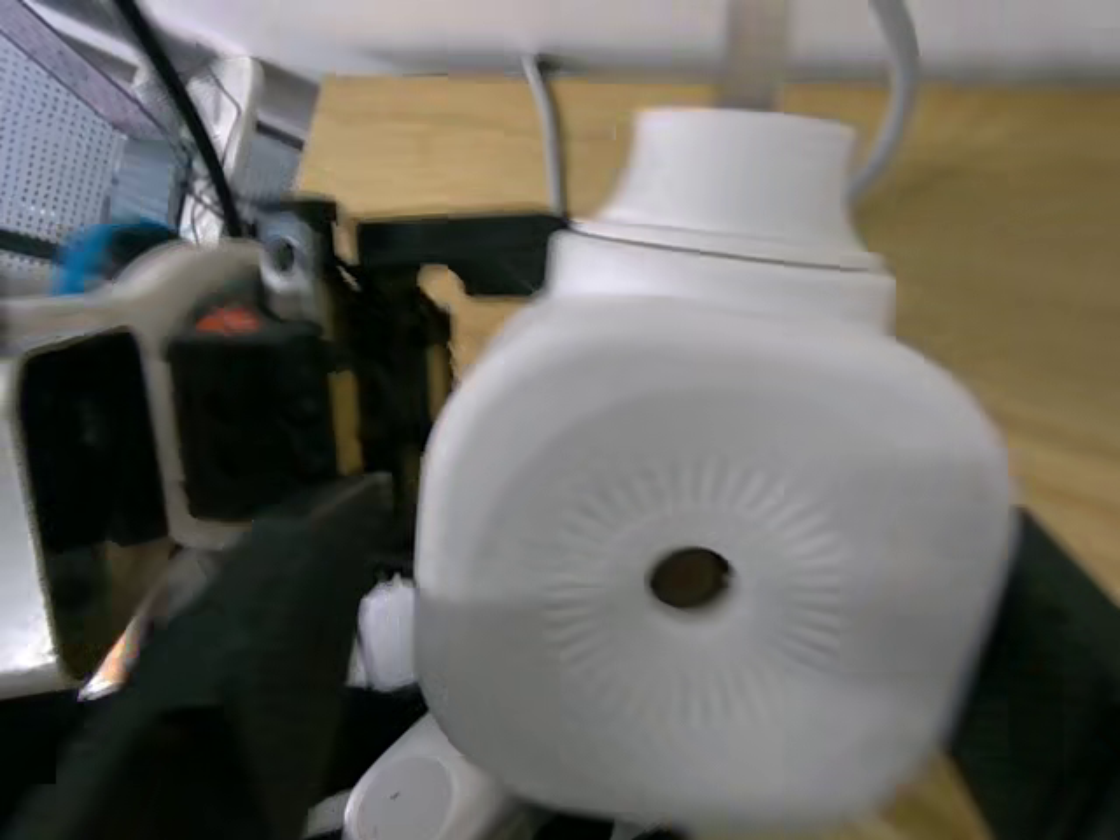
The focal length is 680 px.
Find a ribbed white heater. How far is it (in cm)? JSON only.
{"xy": [718, 515], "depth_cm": 6.8}
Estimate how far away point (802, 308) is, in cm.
6.7
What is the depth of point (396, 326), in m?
0.15
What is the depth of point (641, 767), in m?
0.08
